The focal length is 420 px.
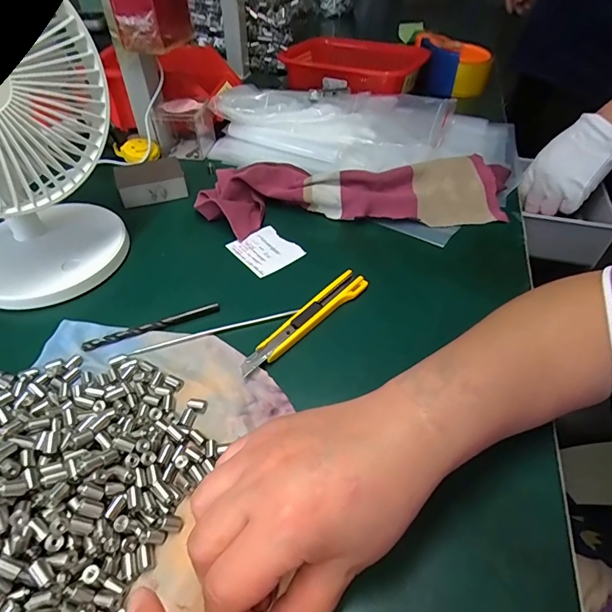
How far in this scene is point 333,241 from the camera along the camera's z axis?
1.392ft

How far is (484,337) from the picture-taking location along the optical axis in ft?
0.800

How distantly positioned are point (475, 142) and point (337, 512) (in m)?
0.534

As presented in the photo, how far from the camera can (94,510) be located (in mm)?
212

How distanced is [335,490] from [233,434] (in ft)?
0.362

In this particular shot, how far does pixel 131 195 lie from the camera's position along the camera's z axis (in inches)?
17.35

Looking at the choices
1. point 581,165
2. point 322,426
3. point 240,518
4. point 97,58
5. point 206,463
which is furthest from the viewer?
point 581,165

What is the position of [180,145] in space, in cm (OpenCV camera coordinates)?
(-16.6, -21.2, 55.4)

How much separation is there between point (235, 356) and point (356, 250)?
0.175m

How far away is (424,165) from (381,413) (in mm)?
309

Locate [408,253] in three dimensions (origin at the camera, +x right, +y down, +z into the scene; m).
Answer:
(0.097, -0.050, 0.395)

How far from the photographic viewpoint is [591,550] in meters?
0.484

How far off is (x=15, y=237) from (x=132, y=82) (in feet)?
0.760

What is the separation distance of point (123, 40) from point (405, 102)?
13.74 inches

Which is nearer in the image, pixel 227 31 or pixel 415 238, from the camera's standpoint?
pixel 415 238

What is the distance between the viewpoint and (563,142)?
0.501 m

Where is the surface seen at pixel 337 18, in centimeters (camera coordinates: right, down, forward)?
(9.3, -85.9, 125.3)

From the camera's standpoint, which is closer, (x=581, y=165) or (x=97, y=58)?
(x=97, y=58)

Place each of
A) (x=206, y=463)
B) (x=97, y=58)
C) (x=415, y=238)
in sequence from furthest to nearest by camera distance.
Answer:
(x=415, y=238)
(x=97, y=58)
(x=206, y=463)

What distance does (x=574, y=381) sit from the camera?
9.60 inches

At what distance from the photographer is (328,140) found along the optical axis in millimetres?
496

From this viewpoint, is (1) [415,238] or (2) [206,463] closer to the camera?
(2) [206,463]

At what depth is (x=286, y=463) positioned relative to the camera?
0.176 m
